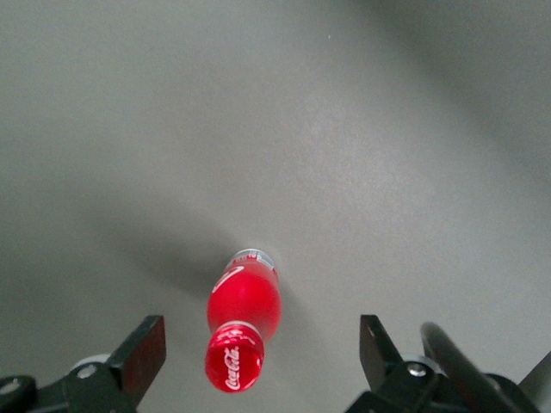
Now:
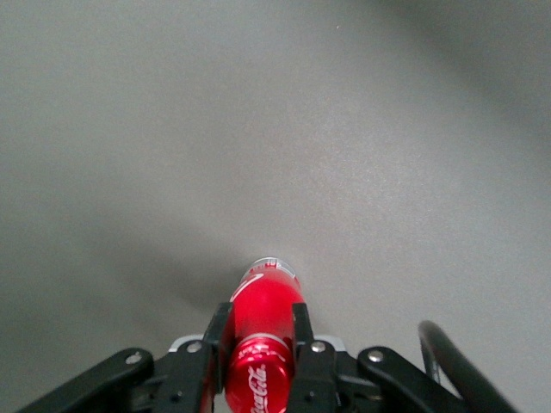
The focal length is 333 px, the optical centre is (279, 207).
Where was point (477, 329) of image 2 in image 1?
[440, 321]
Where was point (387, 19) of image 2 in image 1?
[376, 30]
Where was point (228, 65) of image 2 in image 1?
[224, 68]
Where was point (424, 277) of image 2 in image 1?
[395, 272]
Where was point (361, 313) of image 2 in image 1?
[337, 303]
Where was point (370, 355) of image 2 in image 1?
on the gripper
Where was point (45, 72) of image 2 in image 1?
[49, 67]
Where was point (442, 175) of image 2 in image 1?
[418, 180]
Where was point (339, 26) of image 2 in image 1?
[331, 35]
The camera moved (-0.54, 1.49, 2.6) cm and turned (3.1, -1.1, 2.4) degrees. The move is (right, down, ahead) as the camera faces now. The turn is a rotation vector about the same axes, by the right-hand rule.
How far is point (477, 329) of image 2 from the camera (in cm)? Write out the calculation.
Same point in image 1: (440, 321)
Lens distortion: small
Corrected for the turn = (440, 321) rotated by (-3.1, 1.1, -2.4) degrees = (456, 336)
Shift in x = 456 − 477 = -21 px
Pixels from centre = 456 − 279 = 177 px
Depth = (focal length × move right − pixels from centre × move ahead) / shift = (333 × (-0.54) − 177 × 2.6) / (-21) = (-179.82 − 460.2) / (-21) = -640.02 / (-21) = 30.5 cm
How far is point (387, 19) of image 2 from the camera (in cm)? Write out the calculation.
Same point in image 1: (376, 30)
Lens distortion: small
Corrected for the turn = (376, 30) rotated by (-3.1, 1.1, -2.4) degrees = (373, 48)
Shift in y = 48 − 19 = 29 px
Pixels from centre = 48 − 207 = -159 px
Depth = (focal length × move down − pixels from centre × move ahead) / shift = (333 × 1.49 − (-159) × 2.6) / 29 = (496.17 − (-413.4)) / 29 = 909.57 / 29 = 31.4 cm
